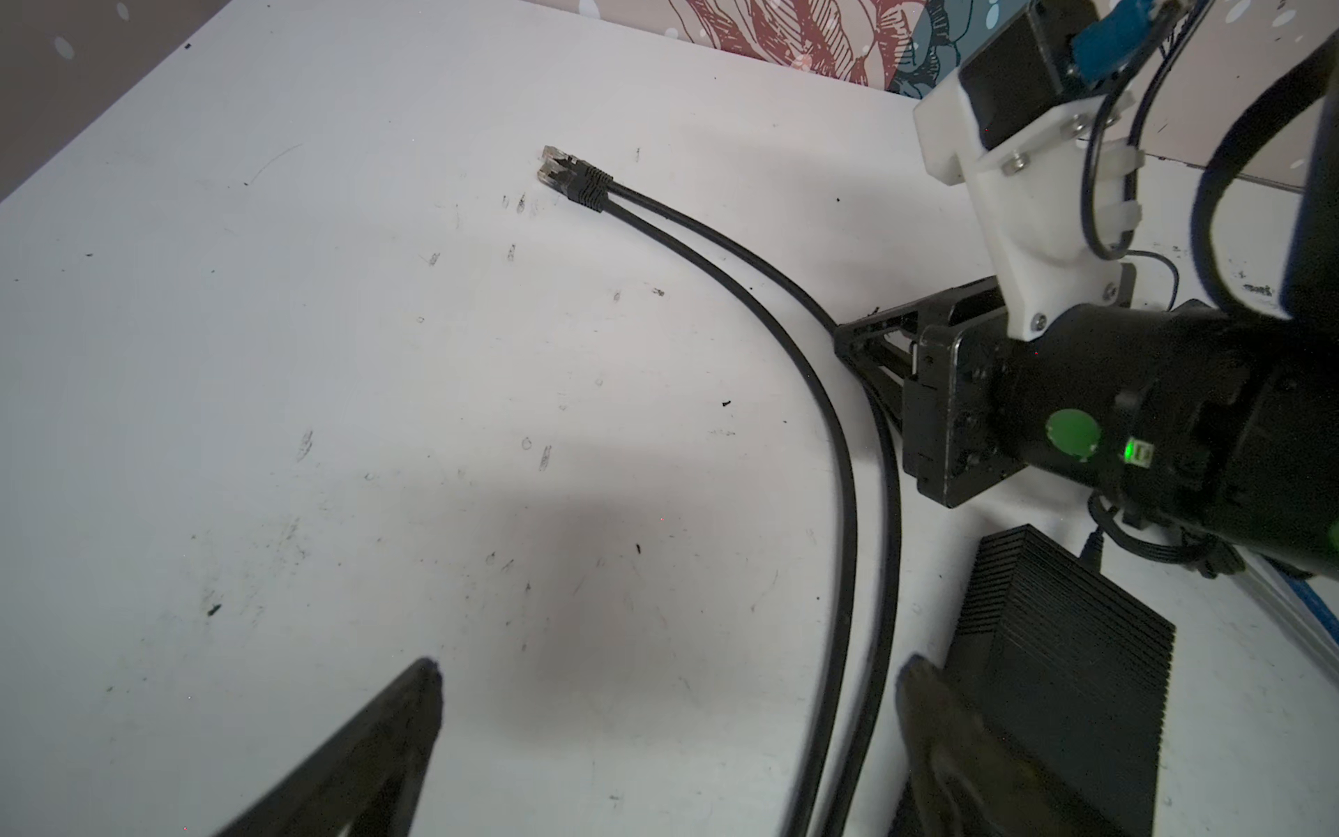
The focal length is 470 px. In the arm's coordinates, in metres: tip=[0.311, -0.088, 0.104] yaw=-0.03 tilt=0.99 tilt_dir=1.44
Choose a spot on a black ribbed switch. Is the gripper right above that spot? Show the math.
Black ribbed switch: pixel (1072, 689)
Spot straight below the gripper: (620, 688)
Gap right in the image ≈ 0.166 m
Gap up in the image ≈ -0.001 m
Image right, in the arm's axes = (cos(yaw), sin(yaw)) = (cos(-0.03), sin(-0.03)) = (1.000, -0.030)
Image up, in the arm's axes = (-sin(yaw), cos(yaw)) = (0.030, 1.000)
Move = gap right × image right + gap up × image up = 0.166 × (1.000, -0.030) + (-0.001) × (0.030, 1.000) = (0.166, -0.006) m
Target = tip + move = (0.311, -0.088) + (0.166, -0.006) = (0.477, -0.094) m
Distance to move = √(0.166² + (-0.006)²) = 0.166 m
Lined up (within 0.02 m)? 0.166 ≥ 0.02, so no
